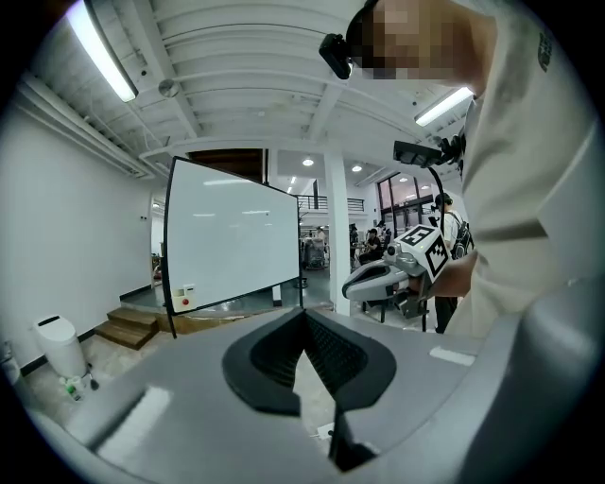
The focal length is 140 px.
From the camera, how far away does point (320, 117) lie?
145.3 cm

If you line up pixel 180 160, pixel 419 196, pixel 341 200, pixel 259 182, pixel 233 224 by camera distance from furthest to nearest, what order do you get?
pixel 419 196 > pixel 341 200 > pixel 259 182 > pixel 233 224 > pixel 180 160

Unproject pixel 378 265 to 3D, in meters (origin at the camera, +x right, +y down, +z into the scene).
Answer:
(0.140, 0.046, 0.244)

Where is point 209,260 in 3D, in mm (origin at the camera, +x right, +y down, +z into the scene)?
(-581, 125, 794)

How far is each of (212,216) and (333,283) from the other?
1757 millimetres

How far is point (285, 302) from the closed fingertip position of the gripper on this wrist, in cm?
217.4

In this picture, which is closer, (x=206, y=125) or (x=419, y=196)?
(x=206, y=125)

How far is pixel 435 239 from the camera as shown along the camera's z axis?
0.183 m

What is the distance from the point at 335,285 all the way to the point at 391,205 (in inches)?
224.94

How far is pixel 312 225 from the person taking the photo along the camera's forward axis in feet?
17.135

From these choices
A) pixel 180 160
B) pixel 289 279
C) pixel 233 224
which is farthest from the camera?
pixel 289 279

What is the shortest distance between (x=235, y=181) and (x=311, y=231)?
4.062 metres

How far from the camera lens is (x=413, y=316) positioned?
0.693 ft

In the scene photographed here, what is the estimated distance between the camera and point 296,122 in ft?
5.637

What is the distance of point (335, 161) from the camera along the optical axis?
195.8 centimetres

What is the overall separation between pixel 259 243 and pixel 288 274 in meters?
0.474

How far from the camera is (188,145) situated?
1.499 m

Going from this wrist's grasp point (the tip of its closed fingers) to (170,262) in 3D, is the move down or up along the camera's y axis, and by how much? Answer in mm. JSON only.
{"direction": "down", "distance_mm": 65}

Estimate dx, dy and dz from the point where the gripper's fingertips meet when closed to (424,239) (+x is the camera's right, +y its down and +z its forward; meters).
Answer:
(0.194, -0.055, 0.084)

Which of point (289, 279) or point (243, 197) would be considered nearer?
point (243, 197)

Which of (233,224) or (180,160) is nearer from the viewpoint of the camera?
(180,160)

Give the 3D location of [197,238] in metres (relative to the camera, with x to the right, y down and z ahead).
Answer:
(-0.625, -0.010, 0.735)

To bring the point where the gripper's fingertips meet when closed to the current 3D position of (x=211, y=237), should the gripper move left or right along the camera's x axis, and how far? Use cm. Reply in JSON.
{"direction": "left", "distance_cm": 58.2}

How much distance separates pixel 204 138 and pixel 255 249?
1.831m

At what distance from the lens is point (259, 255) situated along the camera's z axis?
1.122m

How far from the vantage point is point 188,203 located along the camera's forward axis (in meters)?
0.688

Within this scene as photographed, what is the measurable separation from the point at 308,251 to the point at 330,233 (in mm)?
2534
